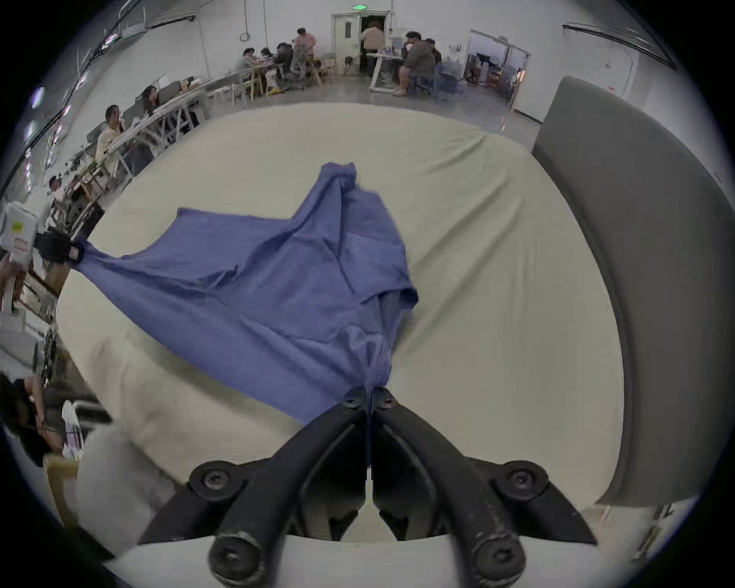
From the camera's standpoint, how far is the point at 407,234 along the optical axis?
14.66 inches

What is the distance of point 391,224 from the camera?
0.360m

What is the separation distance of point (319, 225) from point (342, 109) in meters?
0.858

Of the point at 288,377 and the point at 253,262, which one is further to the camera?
the point at 253,262

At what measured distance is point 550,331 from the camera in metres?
0.292

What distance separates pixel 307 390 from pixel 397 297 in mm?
140

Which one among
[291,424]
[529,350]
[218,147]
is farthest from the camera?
[218,147]

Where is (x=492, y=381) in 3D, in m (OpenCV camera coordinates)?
(0.173, 0.121, 0.257)

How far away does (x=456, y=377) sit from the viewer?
26.0 cm

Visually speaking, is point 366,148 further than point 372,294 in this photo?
Yes

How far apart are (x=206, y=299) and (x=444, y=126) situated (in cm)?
99.3

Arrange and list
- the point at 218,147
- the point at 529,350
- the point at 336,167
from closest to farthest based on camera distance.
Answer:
the point at 529,350
the point at 336,167
the point at 218,147

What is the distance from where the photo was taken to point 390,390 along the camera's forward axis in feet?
0.827

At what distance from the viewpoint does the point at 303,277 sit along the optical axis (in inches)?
8.92

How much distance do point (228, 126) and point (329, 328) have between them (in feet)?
3.866

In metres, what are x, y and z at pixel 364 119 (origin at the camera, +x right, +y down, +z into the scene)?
(-0.013, -0.671, 0.670)

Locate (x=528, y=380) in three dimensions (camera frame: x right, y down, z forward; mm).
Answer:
(242, 130, 254)

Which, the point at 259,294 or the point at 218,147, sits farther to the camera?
the point at 218,147

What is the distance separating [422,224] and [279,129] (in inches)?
26.96

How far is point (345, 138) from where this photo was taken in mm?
565

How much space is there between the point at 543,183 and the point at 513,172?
146mm

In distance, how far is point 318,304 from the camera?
0.683 ft

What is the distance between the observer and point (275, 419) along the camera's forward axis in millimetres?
226
